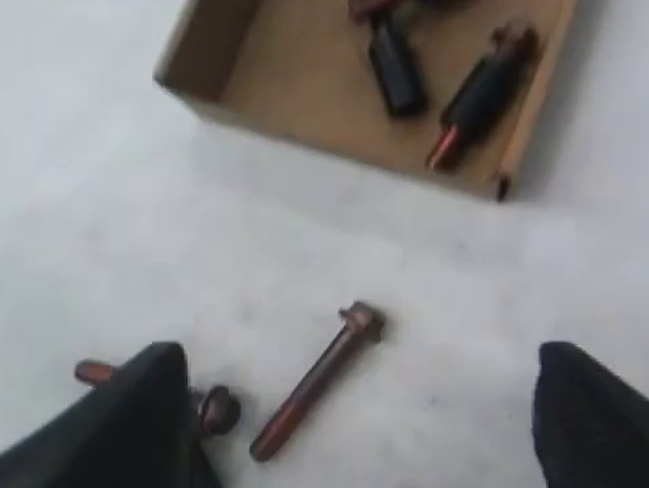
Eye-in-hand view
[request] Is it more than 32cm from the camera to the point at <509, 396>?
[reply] no
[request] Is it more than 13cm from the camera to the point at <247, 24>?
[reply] yes
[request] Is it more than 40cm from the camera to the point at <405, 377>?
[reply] no
